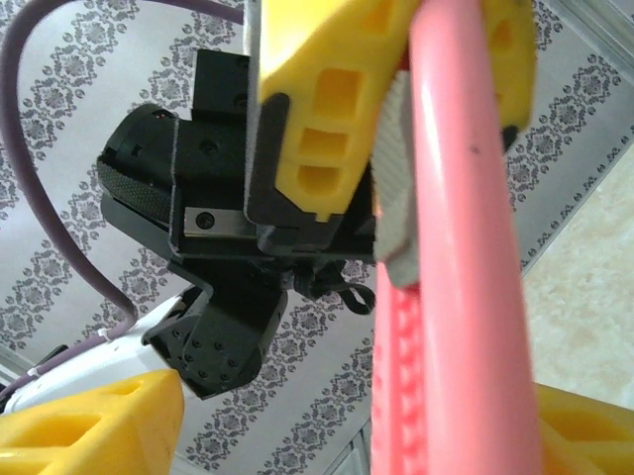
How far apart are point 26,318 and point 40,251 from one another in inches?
4.80

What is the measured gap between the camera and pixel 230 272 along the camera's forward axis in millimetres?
230

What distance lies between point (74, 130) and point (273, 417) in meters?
0.590

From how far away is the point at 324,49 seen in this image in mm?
66

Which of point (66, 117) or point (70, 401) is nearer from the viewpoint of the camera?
point (70, 401)

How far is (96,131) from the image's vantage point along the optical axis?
61.5cm

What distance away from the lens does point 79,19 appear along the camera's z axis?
58.7cm

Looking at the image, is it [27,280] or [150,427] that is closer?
[150,427]

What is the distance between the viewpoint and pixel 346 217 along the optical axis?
5.01 inches

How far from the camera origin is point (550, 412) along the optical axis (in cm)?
7.1

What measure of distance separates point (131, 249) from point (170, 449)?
0.626m

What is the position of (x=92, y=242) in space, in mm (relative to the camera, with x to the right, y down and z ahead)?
(-374, 2, 645)

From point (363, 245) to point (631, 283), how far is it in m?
0.443

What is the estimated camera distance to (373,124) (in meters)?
0.079

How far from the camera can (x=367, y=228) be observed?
4.96 inches

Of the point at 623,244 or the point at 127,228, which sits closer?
the point at 127,228

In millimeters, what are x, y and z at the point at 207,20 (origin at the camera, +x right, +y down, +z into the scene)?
(-168, -340, 592)

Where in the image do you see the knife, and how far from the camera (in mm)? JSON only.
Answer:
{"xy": [466, 247], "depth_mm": 50}
